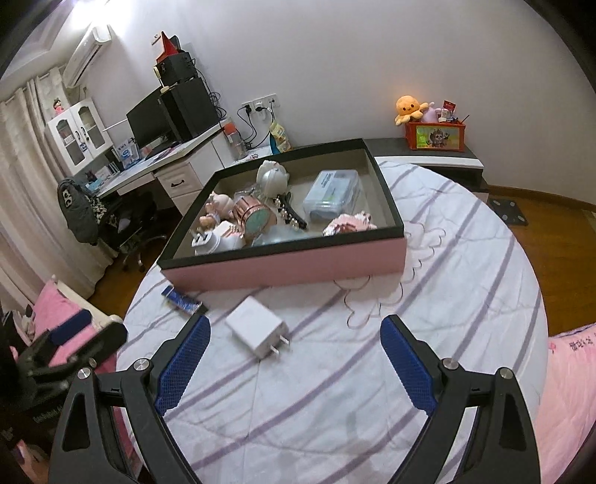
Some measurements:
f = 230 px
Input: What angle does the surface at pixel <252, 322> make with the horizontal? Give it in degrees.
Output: about 1 degree
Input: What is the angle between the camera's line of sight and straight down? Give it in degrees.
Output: about 49 degrees
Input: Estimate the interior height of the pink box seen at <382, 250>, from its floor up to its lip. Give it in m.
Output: about 0.050 meters
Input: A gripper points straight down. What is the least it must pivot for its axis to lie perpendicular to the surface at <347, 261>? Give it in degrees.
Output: about 88 degrees
